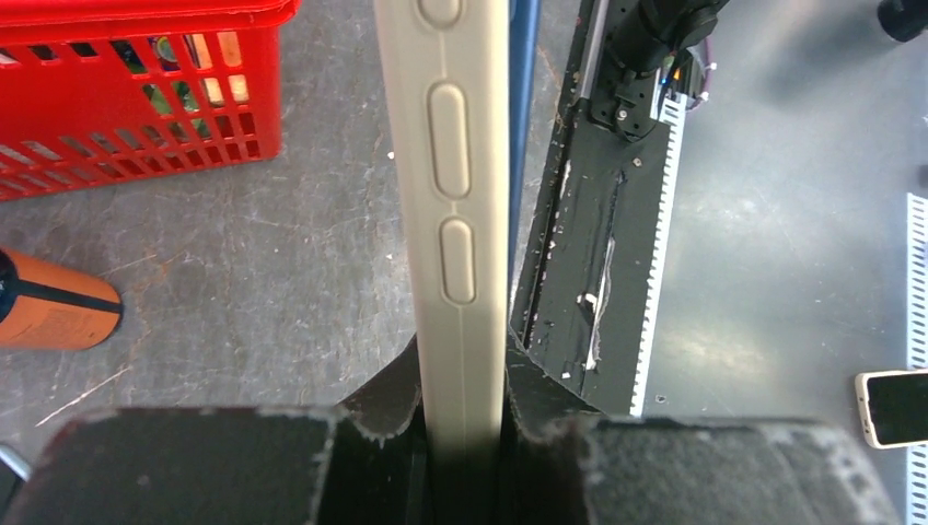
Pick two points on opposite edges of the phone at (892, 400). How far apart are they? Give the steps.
Actual size ≈ 8.2 cm
Edges: (890, 370), (897, 447)
Apparent size = √((897 − 890)² + (447 − 370)²) = 77 px
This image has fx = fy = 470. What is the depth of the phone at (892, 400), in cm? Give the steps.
Distance = focal length × actual size / apparent size = 470 × 8.2 / 77 = 50.1 cm
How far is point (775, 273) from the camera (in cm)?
53.3
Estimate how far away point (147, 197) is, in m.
0.390
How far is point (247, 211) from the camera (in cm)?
40.8
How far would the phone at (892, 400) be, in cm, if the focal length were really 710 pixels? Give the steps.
Distance = focal length × actual size / apparent size = 710 × 8.2 / 77 = 75.6 cm
